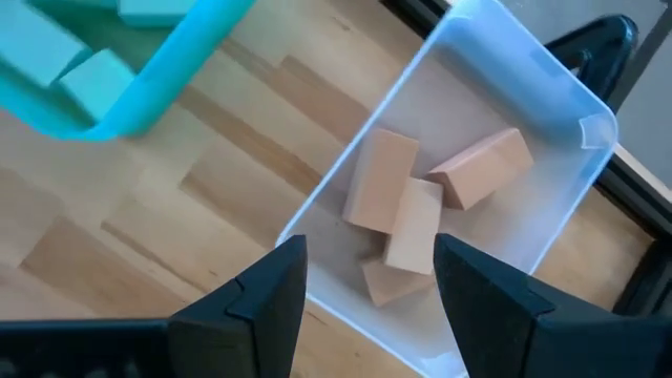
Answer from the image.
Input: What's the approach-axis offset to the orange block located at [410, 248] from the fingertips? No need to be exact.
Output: 9 cm
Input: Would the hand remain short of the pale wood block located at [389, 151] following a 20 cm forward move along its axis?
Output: No
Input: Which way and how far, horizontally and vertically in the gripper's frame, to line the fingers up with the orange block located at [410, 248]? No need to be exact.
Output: Right 3 cm, then down 5 cm
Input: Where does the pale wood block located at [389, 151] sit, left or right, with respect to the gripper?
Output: Right
